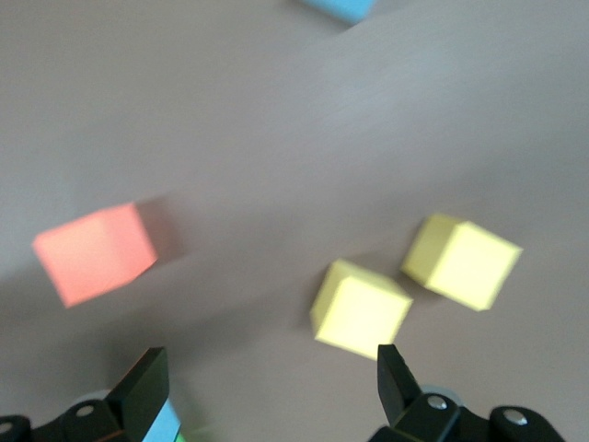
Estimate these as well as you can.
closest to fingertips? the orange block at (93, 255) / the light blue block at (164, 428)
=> the orange block
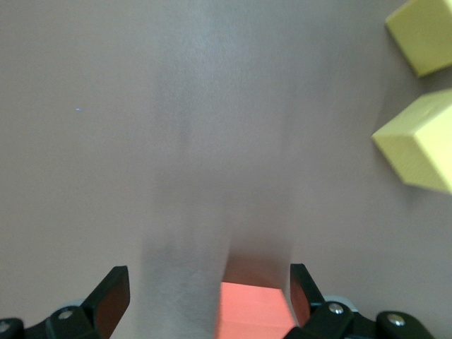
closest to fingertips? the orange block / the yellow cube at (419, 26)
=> the orange block
